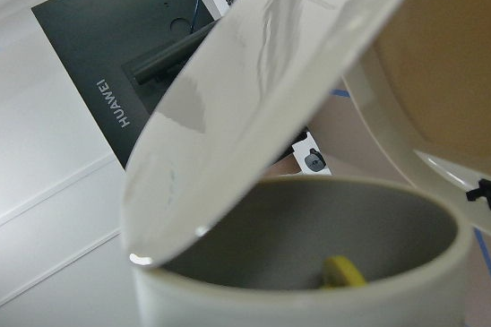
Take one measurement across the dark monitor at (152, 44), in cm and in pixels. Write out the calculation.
Physical size ~ 31.6 cm
Edge pixels: (77, 88), (208, 12)
Apparent size = sqrt((208 - 77)**2 + (88 - 12)**2) = 151 px
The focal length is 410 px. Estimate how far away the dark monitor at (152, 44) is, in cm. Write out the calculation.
Distance = focal length * physical size / apparent size = 410 * 31.6 / 151 = 85.8 cm
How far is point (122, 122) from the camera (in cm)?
82.7
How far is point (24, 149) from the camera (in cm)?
242.7
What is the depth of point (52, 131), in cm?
244.8
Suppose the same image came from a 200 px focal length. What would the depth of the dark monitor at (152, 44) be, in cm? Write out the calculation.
Distance = focal length * physical size / apparent size = 200 * 31.6 / 151 = 41.9 cm
